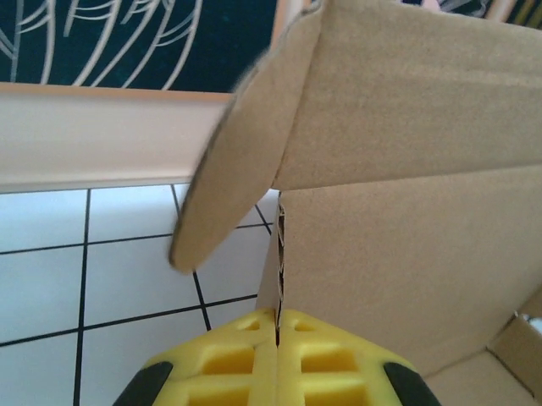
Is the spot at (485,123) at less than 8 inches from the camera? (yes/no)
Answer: yes
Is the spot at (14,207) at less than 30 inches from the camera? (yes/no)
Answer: yes
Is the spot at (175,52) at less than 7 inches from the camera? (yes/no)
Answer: no
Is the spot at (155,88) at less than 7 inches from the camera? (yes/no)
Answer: no
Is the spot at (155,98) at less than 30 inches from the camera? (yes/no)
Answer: yes
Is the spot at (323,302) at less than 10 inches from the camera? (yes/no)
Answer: yes
